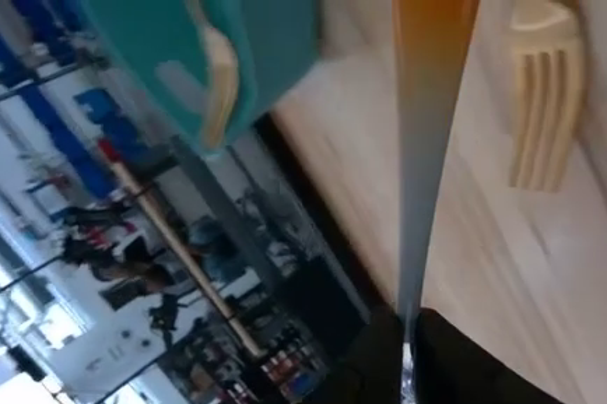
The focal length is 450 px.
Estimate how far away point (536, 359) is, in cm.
25.6
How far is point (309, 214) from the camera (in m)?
0.367
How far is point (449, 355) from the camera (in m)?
0.080
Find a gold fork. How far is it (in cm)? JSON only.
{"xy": [544, 25], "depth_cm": 13.8}
